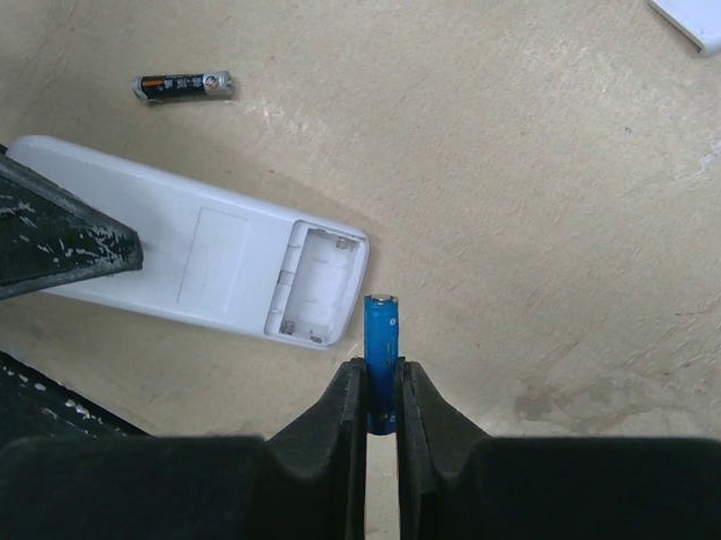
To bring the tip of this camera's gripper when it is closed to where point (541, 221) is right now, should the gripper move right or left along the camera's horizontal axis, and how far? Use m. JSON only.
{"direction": "right", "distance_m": 0.069}

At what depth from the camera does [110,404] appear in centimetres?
24.5

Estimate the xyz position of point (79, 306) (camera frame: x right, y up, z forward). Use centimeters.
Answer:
(-13.5, -1.8, 24.2)

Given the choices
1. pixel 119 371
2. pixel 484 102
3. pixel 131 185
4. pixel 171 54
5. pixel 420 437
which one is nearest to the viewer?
pixel 420 437

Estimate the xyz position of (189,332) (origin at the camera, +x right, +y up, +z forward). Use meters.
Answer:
(-0.080, -0.029, 0.234)

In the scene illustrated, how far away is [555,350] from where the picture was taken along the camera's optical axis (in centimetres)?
20.6

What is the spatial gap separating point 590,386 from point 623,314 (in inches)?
1.35

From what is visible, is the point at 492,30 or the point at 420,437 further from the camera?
the point at 492,30

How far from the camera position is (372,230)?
21.4 centimetres

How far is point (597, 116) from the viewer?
194 mm

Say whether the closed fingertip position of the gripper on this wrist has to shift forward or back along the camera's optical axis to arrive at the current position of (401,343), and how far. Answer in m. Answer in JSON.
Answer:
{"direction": "forward", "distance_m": 0.069}

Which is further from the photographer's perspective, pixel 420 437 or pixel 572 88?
pixel 572 88

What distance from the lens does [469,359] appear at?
0.213 meters

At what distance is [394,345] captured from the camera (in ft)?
0.472

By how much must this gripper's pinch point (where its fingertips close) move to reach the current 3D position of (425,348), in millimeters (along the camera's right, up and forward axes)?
(22, -6, 68)

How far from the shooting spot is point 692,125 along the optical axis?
0.617 feet

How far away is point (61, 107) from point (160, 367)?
0.129 metres

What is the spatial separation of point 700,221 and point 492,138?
0.091 m

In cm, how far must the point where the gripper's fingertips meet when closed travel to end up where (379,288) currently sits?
7.2

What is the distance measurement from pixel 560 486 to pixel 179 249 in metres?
0.177

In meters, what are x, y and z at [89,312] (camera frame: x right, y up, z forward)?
(-0.130, -0.020, 0.242)

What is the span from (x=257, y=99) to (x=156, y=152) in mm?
53

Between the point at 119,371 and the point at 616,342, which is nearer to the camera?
the point at 616,342

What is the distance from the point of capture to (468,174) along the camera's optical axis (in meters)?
0.205

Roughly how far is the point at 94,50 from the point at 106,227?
11.9cm

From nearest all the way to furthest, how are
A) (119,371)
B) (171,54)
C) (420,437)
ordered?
(420,437)
(171,54)
(119,371)

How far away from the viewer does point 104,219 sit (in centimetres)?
15.5
